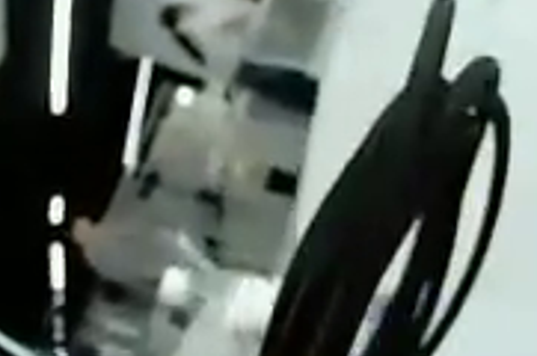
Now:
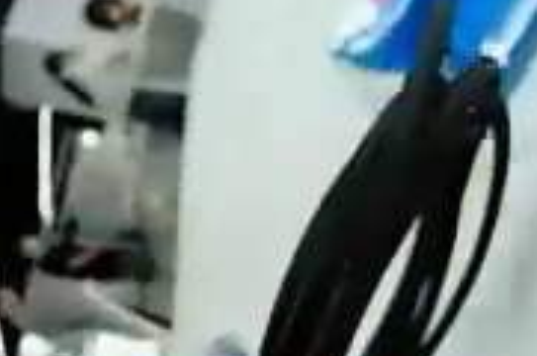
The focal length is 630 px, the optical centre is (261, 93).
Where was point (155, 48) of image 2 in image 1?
[273, 23]
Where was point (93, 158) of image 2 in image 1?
[185, 117]
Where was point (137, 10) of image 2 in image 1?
out of view
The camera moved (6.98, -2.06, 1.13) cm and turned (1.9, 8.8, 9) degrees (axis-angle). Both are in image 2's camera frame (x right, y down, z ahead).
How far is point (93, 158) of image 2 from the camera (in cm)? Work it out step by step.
In image 1: (185, 117)
Lens distortion: too large to triangulate
Estimated depth ≈ 473.9 cm
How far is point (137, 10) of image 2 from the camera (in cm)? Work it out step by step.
In image 1: out of view, so can't triangulate
Estimated depth ≈ 290.3 cm
